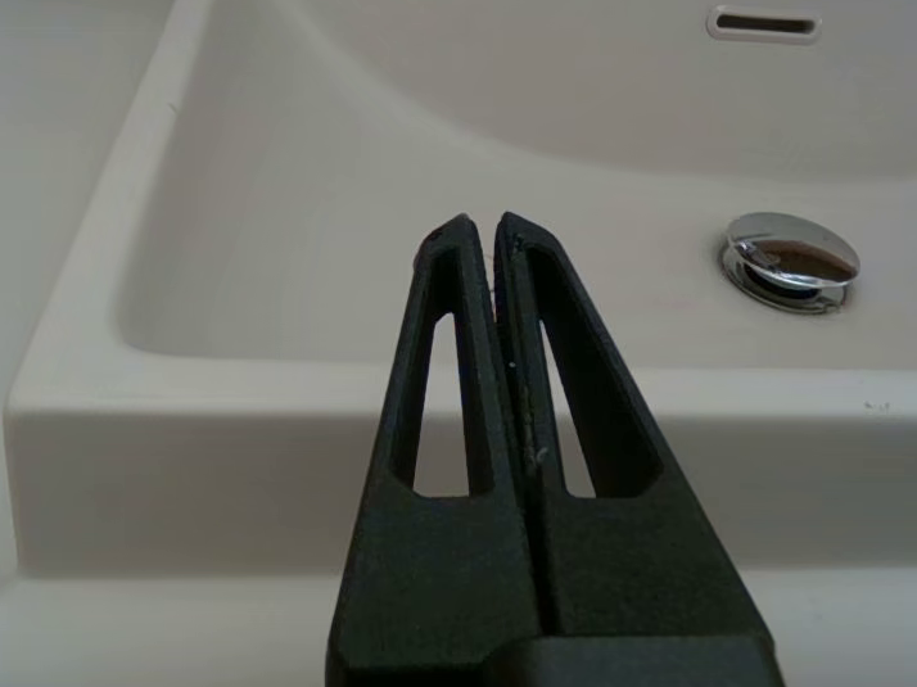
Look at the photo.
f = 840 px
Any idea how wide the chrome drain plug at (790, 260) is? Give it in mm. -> 68mm
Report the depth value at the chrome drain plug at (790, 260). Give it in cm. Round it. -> 43cm
